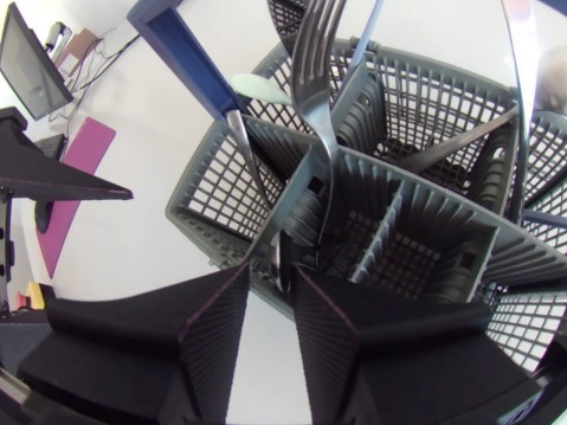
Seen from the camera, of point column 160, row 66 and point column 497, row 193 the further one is point column 160, row 66.
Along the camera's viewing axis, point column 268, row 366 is 213 mm out.
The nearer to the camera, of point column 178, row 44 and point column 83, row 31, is point column 178, row 44.
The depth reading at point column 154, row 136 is 372 mm.
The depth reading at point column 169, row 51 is 95 mm.
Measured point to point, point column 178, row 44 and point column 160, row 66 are 469 mm apart.
